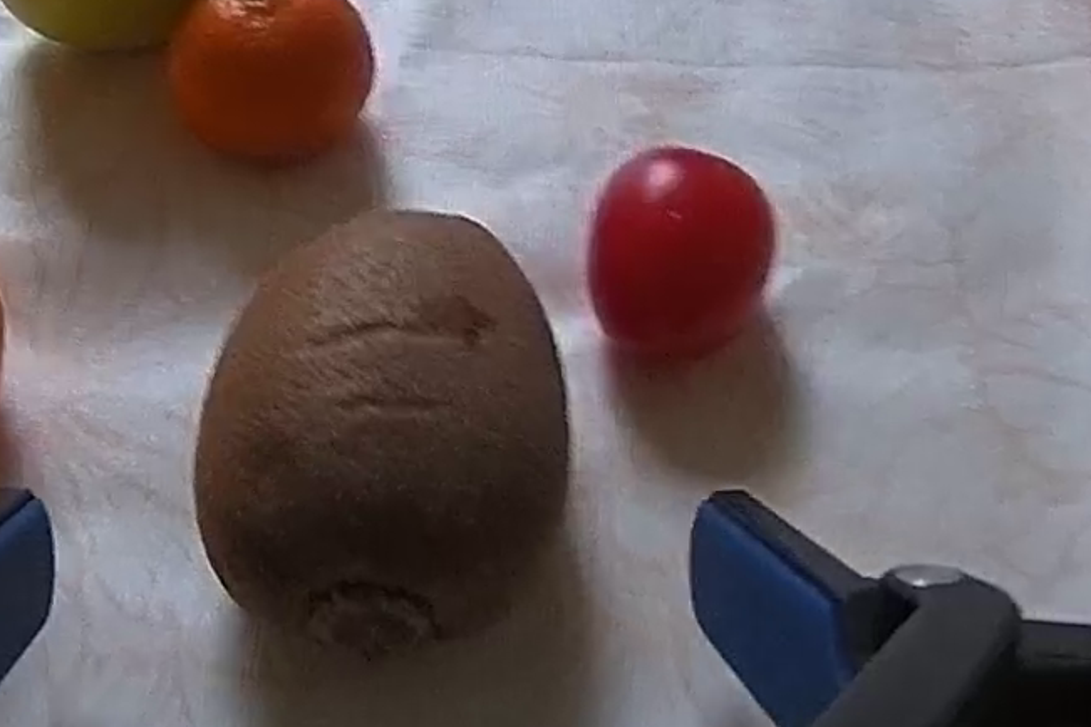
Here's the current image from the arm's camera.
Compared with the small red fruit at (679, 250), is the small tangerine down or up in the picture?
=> up
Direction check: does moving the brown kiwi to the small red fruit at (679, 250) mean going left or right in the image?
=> right
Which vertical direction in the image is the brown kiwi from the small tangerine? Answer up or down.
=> down
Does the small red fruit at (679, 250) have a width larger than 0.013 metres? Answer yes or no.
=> yes
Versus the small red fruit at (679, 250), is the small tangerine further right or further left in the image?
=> left
